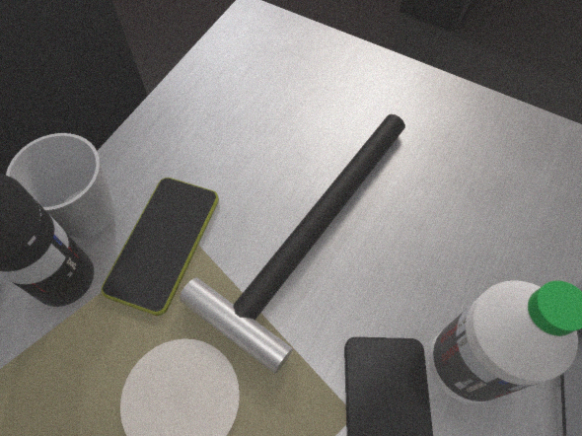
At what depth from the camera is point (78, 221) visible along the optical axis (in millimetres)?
448

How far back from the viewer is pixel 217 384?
1.364ft

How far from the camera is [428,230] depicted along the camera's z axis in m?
0.492

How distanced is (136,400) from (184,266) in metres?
0.126

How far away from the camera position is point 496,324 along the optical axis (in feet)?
1.025

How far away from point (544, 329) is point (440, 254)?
0.197 m

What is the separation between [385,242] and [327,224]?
63 mm

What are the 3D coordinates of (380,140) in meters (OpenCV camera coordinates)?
(0.095, -0.082, 0.512)

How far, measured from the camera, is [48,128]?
0.851 meters

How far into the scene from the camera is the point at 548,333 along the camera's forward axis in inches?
11.22

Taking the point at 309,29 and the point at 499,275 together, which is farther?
the point at 309,29

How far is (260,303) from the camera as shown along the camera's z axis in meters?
0.432

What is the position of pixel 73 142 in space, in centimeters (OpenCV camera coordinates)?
(-20.6, -7.2, 45.2)

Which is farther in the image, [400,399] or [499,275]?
[499,275]

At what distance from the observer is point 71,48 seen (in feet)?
2.681

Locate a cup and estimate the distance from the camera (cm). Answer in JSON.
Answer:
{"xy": [64, 179], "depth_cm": 48.7}

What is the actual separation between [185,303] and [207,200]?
4.49 inches

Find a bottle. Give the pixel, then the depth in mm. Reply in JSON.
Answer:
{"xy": [509, 340], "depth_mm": 305}

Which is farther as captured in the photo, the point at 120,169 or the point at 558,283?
the point at 120,169

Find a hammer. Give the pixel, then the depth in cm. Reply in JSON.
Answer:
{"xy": [287, 259], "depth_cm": 44.8}
